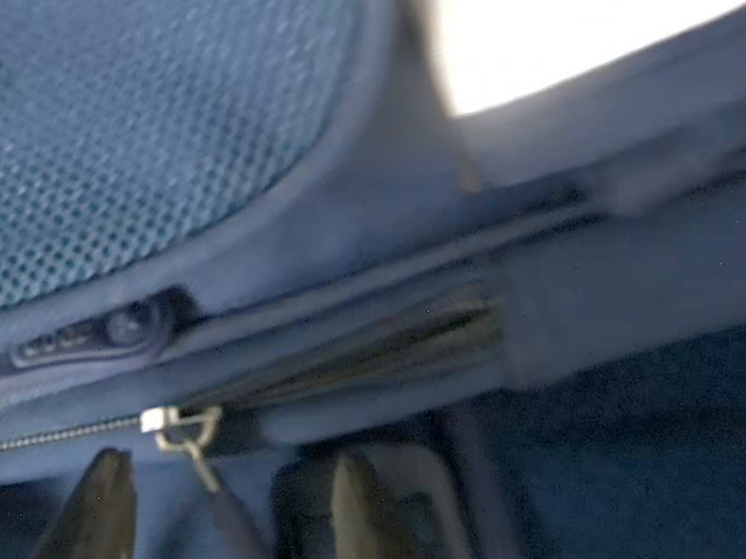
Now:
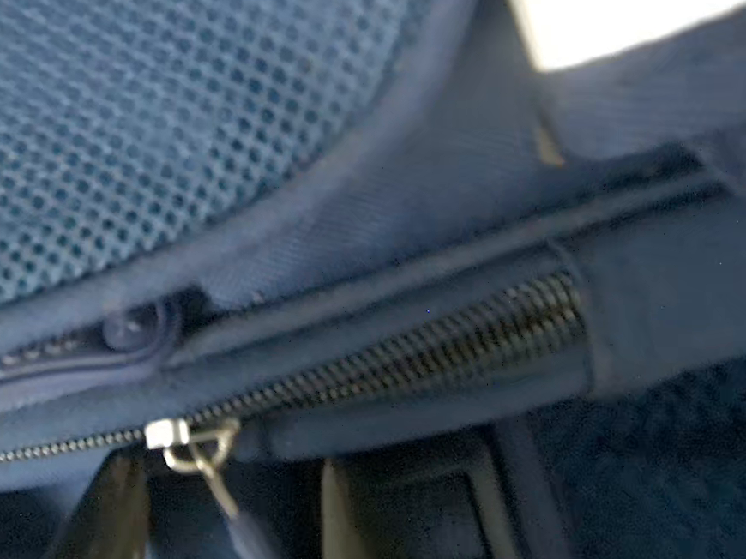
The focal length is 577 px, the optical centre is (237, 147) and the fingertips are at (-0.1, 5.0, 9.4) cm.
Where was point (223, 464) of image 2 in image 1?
[208, 447]
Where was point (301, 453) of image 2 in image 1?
[272, 435]
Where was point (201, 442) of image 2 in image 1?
[188, 425]
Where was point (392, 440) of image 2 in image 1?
[347, 422]
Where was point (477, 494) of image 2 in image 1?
[427, 481]
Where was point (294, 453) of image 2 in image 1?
[267, 434]
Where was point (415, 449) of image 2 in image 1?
[369, 433]
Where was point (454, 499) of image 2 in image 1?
[406, 486]
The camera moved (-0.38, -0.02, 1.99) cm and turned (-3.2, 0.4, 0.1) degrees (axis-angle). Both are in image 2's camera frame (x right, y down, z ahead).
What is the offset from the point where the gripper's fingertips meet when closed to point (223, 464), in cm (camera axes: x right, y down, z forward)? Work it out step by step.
In image 1: (208, 447)
Lens distortion: small
With the camera's turn undone = (208, 447) rotated by (3.2, -0.4, -0.1) degrees = (205, 407)
Shift in y = 407 - 464 = -57 px
Pixels from centre = 407 - 147 = 260 px
Depth = (focal length * move down - pixels from centre * move ahead) / shift = (577 * (-0.02) - 260 * 1.99) / (-57) = (-11.54 - 517.4) / (-57) = -528.94 / (-57) = 9.3 cm
Right of the camera ≈ -0.2 cm
Down from the camera ≈ 4.8 cm
From the fingertips = (right, down, depth) - fingertips = (-0.2, 4.8, 9.3) - (-0.1, 5.0, 9.4) = (-0.1, -0.2, -0.1) cm
Between the fingers? yes
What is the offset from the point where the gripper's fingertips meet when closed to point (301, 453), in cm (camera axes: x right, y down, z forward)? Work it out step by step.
In image 1: (272, 435)
Lens distortion: small
With the camera's turn undone = (272, 435) rotated by (3.2, -0.4, -0.1) degrees = (268, 396)
Shift in y = 396 - 453 = -57 px
Pixels from centre = 396 - 147 = 249 px
Depth = (focal length * move down - pixels from centre * move ahead) / shift = (577 * (-0.02) - 249 * 1.99) / (-57) = (-11.54 - 495.51) / (-57) = -507.05 / (-57) = 8.9 cm
Right of the camera ≈ 1.0 cm
Down from the camera ≈ 4.4 cm
From the fingertips = (right, down, depth) - fingertips = (1.0, 4.4, 8.9) - (-0.1, 5.0, 9.4) = (1.1, -0.6, -0.5) cm
Between the fingers? yes
